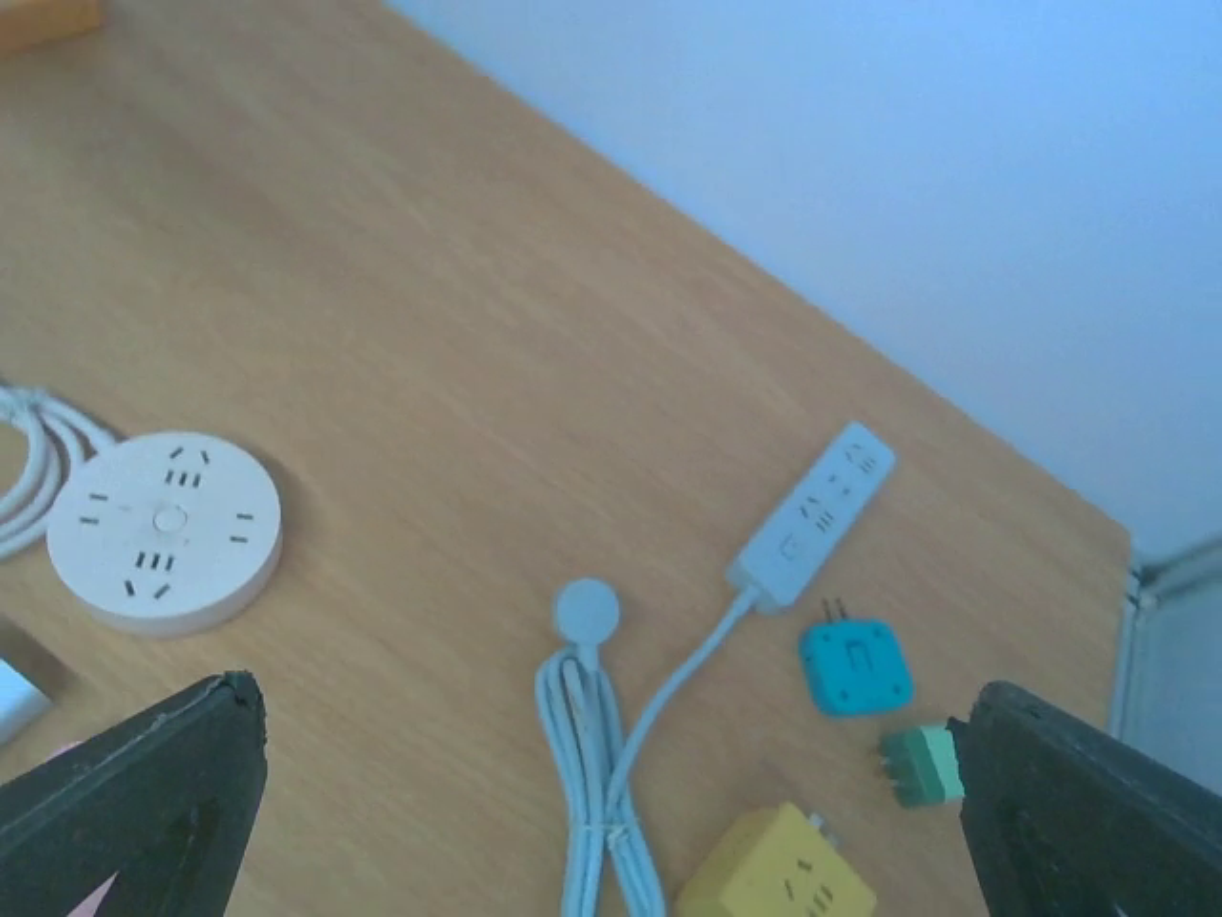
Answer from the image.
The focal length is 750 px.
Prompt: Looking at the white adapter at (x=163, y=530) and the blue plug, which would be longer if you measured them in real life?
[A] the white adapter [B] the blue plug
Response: [A]

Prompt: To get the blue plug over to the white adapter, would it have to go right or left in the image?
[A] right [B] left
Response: [B]

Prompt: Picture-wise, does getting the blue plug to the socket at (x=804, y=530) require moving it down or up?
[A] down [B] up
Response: [B]

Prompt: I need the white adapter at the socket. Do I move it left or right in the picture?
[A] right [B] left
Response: [A]

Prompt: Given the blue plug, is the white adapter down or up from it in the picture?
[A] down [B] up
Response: [B]

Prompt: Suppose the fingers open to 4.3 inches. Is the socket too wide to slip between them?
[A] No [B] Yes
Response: [A]

